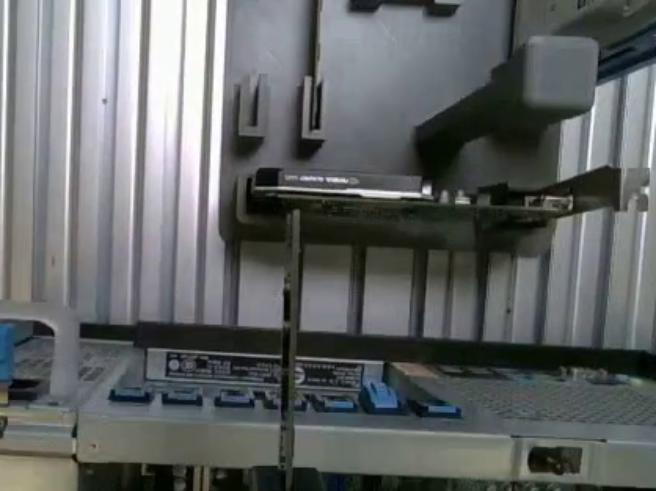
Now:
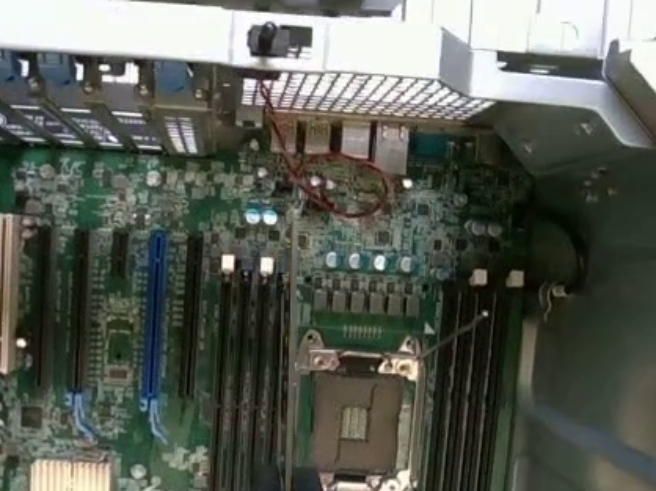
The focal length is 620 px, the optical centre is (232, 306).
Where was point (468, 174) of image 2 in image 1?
hidden
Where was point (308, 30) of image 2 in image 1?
[578, 450]
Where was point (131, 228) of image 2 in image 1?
hidden
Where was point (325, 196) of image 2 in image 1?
hidden
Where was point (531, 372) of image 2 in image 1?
out of view
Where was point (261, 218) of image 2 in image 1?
hidden
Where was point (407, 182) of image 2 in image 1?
hidden
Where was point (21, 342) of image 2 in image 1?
out of view
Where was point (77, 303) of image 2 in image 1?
out of view
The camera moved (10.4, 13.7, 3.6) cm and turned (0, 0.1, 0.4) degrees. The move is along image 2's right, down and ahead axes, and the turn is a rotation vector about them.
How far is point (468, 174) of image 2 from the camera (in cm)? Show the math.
Match in image 1: hidden, so can't triangulate
Estimated depth: about 34.3 cm
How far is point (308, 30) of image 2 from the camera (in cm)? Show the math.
Match in image 1: (578, 450)
Lens distortion: small
Corrected for the turn = (578, 450) rotated by (0, -0.1, -0.4) degrees = (578, 447)
Shift in y = 447 - 30 = 417 px
Pixels from centre = 447 - 306 = 141 px
Depth = (focal length * move down - pixels from centre * move ahead) / shift = (620 * 13.7 - 141 * 3.6) / 417 = (8494 - 507.6) / 417 = 7986.4 / 417 = 19.2 cm
